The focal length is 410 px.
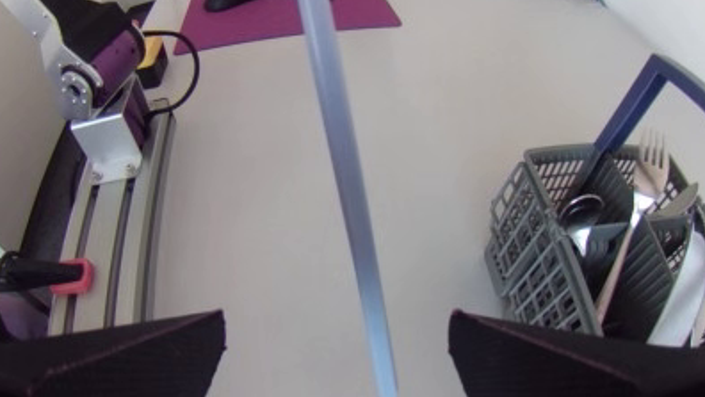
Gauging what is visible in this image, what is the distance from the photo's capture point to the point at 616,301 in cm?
23.4

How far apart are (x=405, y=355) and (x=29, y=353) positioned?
26.9cm

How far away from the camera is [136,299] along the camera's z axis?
0.266 m

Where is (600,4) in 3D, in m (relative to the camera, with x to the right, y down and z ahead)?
(0.587, -0.464, 0.746)

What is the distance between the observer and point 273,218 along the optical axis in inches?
14.00

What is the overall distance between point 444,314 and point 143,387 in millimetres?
271

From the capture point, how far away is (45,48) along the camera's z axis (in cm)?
24.7

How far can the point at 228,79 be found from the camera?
1.619 ft

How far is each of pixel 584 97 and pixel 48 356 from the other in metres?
0.604

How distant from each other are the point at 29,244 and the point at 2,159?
33.9 cm

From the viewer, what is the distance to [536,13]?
65.6cm

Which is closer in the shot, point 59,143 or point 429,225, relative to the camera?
point 429,225

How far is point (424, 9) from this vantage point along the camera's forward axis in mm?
627

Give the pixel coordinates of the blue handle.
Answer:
[344,184]

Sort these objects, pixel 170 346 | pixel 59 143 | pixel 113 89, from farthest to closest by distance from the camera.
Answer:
pixel 59 143 > pixel 113 89 > pixel 170 346

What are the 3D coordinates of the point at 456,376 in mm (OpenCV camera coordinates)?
(77, 129, 268)

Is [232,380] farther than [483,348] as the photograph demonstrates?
Yes

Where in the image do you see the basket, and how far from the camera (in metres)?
(645, 280), 0.209 metres

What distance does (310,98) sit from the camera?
0.463m
